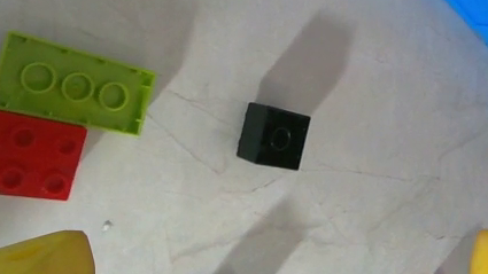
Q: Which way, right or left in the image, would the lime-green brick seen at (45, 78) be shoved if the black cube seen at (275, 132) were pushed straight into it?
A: Left
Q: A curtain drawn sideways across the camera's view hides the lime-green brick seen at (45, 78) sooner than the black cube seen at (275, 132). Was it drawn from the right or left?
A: Left
